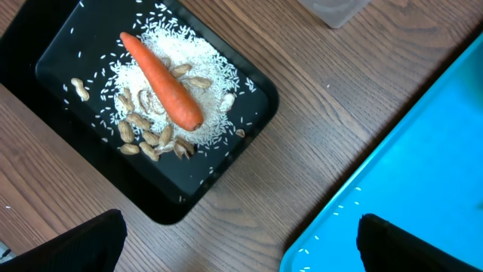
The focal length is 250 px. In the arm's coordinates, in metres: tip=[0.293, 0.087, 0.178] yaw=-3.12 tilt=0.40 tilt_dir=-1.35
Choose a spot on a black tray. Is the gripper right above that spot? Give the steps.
Black tray: pixel (41, 63)
Going straight down, the gripper lands at: (255, 157)
Error right in the image ~ -0.256 m
Error up in the image ~ 0.107 m
Image right, in the arm's axes = (cos(yaw), sin(yaw)) = (cos(-3.12), sin(-3.12)) = (-1.000, -0.022)
Image up, in the arm's axes = (-sin(yaw), cos(yaw)) = (0.022, -1.000)
Move = error right * image right + error up * image up = -0.256 * (-1.000, -0.022) + 0.107 * (0.022, -1.000) = (0.258, -0.101) m
Target = tip + move = (0.293, 0.087) + (0.258, -0.101) = (0.551, -0.014) m
Distance to move = sqrt(0.258**2 + (-0.101)**2) = 0.277 m
Lined up (within 0.02 m)? 0.277 >= 0.02, so no
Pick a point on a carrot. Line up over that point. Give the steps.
Carrot: pixel (183, 110)
Going straight down, the gripper lands at: (255, 157)
Error right in the image ~ -0.069 m
Error up in the image ~ 0.050 m
Image right, in the arm's axes = (cos(yaw), sin(yaw)) = (cos(-3.12), sin(-3.12)) = (-1.000, -0.022)
Image up, in the arm's axes = (-sin(yaw), cos(yaw)) = (0.022, -1.000)
Move = error right * image right + error up * image up = -0.069 * (-1.000, -0.022) + 0.050 * (0.022, -1.000) = (0.070, -0.048) m
Target = tip + move = (0.293, 0.087) + (0.070, -0.048) = (0.363, 0.039) m
Distance to move = sqrt(0.070**2 + (-0.048)**2) = 0.085 m
Lined up before the move (within 0.02 m)? 0.085 >= 0.02, so no
